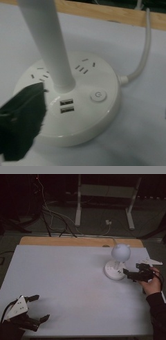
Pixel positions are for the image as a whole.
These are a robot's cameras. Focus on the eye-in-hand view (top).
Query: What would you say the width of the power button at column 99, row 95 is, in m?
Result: 0.015 meters.
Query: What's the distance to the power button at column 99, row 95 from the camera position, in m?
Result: 0.153 meters.
